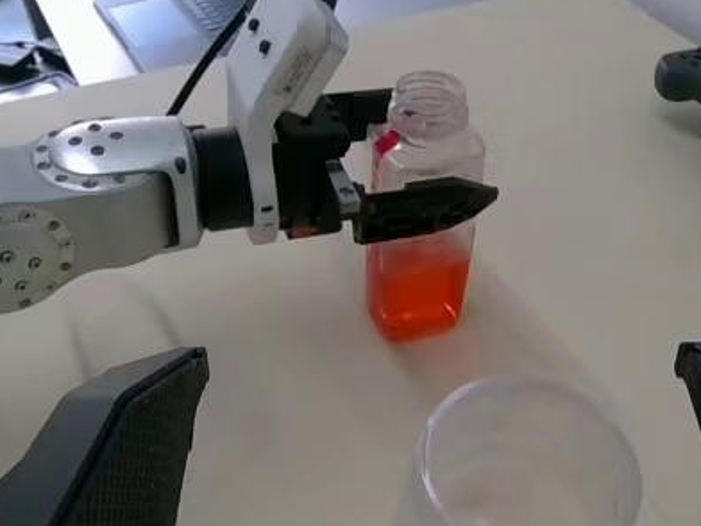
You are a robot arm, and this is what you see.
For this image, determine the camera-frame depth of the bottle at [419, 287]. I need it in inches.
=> 15.8in, roughly.
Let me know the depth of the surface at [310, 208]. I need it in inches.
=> Close to 13.1in.
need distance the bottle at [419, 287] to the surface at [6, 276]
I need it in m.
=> Looks like 0.211m.
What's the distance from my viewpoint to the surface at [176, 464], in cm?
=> About 8.8cm from the camera.
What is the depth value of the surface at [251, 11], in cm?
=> Estimated at 30.9cm.
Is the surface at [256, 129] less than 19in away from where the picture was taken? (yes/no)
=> Yes.
